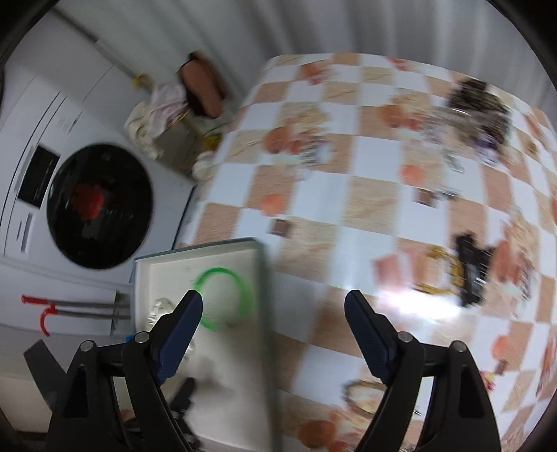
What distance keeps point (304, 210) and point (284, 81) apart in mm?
275

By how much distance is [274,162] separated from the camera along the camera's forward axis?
281 mm

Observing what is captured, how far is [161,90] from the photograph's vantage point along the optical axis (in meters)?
0.574

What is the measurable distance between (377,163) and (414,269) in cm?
13.4

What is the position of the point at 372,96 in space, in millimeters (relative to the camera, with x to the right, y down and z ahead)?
(158, -223, 259)

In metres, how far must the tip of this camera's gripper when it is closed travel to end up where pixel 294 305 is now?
0.105

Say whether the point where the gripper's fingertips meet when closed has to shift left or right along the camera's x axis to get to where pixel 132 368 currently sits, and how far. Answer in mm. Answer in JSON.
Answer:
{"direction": "left", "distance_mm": 50}

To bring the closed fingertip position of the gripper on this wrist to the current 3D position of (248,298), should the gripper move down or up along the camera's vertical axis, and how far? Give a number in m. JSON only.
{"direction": "down", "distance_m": 0.033}

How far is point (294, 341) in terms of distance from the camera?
214 millimetres

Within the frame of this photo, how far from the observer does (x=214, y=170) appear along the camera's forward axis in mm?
317

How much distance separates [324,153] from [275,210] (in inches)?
3.93

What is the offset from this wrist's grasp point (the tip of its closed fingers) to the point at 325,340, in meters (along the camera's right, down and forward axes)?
(0.054, 0.072, 0.074)

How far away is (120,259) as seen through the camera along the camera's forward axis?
73.9 centimetres

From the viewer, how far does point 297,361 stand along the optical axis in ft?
0.676

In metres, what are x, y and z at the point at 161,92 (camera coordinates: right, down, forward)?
(-0.409, -0.530, 0.571)

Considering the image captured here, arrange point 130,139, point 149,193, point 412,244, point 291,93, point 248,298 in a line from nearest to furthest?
1. point 412,244
2. point 248,298
3. point 291,93
4. point 130,139
5. point 149,193

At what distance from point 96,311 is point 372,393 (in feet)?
2.602

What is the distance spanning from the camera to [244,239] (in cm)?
22.5

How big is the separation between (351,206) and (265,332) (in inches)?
6.77

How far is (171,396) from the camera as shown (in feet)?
0.775

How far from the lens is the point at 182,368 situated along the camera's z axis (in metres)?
0.242

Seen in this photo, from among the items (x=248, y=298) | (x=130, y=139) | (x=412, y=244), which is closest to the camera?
(x=412, y=244)

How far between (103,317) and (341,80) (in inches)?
36.04

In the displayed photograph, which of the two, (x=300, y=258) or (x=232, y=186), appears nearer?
(x=300, y=258)

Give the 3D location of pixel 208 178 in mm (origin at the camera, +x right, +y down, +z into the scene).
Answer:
(-102, -92, 318)

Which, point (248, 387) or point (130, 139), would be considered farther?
point (130, 139)

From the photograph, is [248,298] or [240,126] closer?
[248,298]
